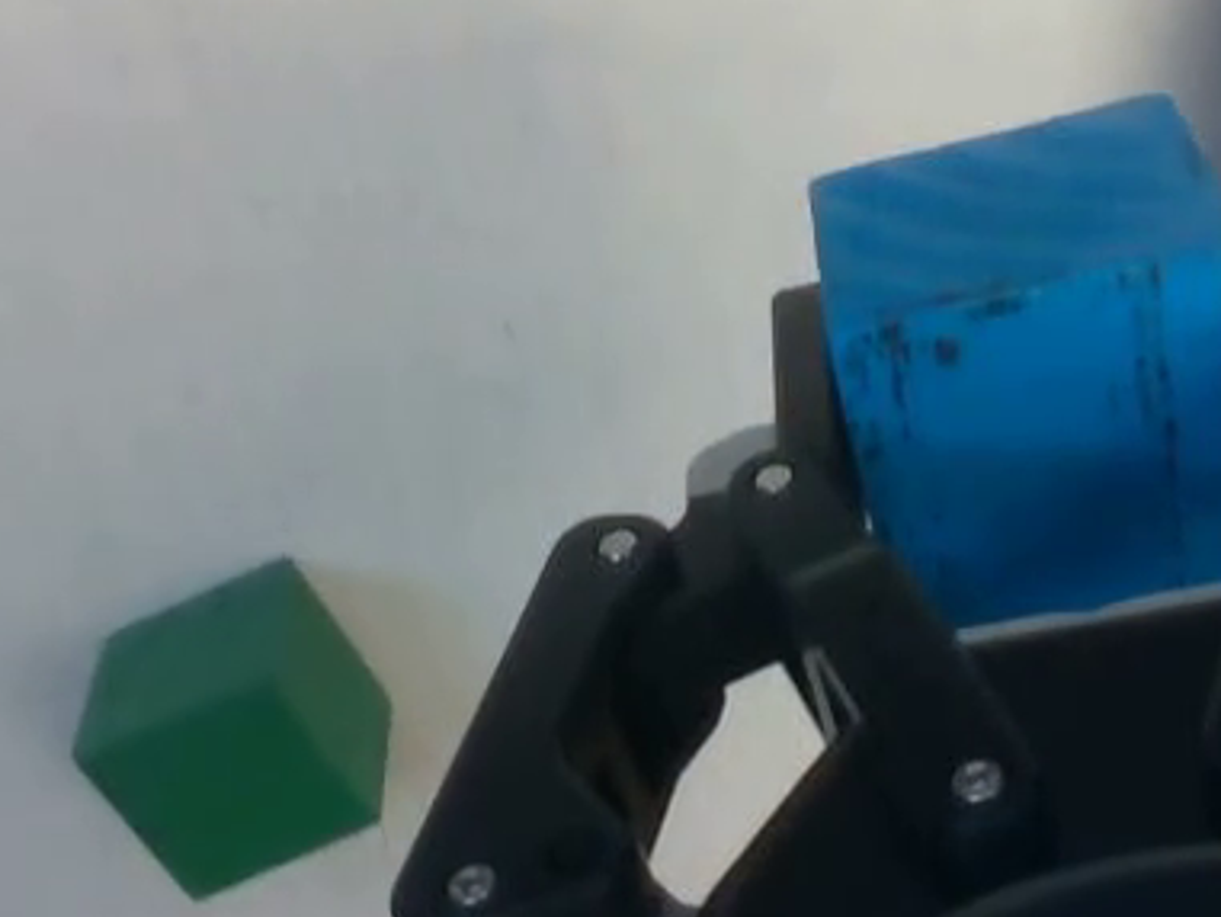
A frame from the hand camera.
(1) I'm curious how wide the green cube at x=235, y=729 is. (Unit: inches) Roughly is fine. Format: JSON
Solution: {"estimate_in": 3}
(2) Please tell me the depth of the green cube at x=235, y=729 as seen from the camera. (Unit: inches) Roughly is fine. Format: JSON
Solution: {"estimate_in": 17}
